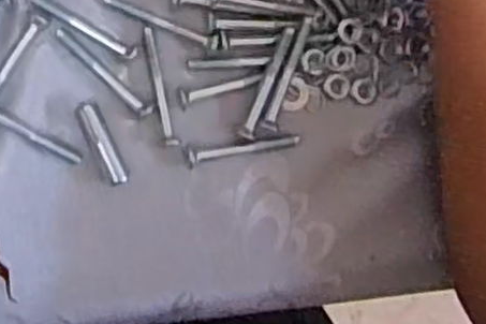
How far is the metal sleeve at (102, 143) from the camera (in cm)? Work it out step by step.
Edge pixels: (83, 102), (120, 184)
Physical span ≈ 4.1 cm
Apparent span = sqrt((120 - 83)^2 + (184 - 102)^2) = 90 px
Focal length ≈ 790 px
Distance from the camera = focal length * physical span / apparent span = 790 * 4.1 / 90 = 36.0 cm
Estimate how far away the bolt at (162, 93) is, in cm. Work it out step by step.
Edge pixels: (144, 26), (172, 146)
Physical span ≈ 5.7 cm
Apparent span = sqrt((172 - 144)^2 + (146 - 26)^2) = 123 px
Distance from the camera = focal length * physical span / apparent span = 790 * 5.7 / 123 = 36.6 cm
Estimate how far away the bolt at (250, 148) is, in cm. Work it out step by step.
Edge pixels: (185, 156), (298, 143)
Physical span ≈ 5.4 cm
Apparent span = sqrt((298 - 185)^2 + (156 - 143)^2) = 114 px
Distance from the camera = focal length * physical span / apparent span = 790 * 5.4 / 114 = 37.4 cm
